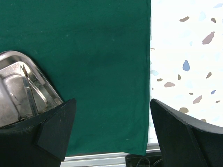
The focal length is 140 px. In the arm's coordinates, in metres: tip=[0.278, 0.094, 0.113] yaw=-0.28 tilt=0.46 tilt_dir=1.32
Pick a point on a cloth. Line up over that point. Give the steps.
Cloth: at (105, 52)
Where the gripper would land: (114, 71)
Offset right in the picture ≈ -0.015 m
Offset up in the picture ≈ 0.035 m
Picture right, in the arm's axes = (cos(yaw), sin(yaw)) = (cos(-0.28), sin(-0.28)) = (0.961, -0.276)
Picture up, in the arm's axes = (-sin(yaw), cos(yaw)) = (0.276, 0.961)
Move = offset right × picture right + offset up × picture up = -0.015 × (0.961, -0.276) + 0.035 × (0.276, 0.961) = (-0.005, 0.038) m
New position = tip + move = (0.278, 0.094) + (-0.005, 0.038) = (0.273, 0.132) m
Distance to move = √((-0.005)² + 0.038²) = 0.038 m
Already lined up (within 0.02 m)? 0.038 ≥ 0.02, so no
